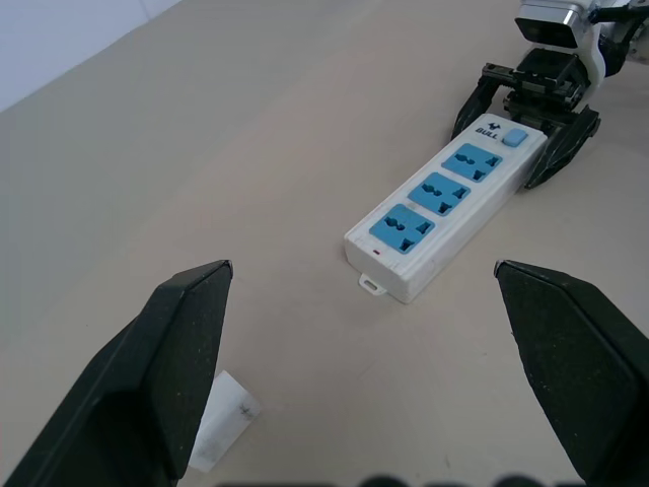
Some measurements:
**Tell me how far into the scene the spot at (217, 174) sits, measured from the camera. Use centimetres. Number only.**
36.8

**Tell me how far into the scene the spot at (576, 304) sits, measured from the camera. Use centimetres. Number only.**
7.2

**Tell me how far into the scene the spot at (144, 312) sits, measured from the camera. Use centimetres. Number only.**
6.9

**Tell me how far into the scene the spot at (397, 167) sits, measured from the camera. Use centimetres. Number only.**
33.9

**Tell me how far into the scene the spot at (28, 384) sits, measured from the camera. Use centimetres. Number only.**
26.8

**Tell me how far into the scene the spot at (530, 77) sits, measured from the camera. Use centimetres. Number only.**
29.6

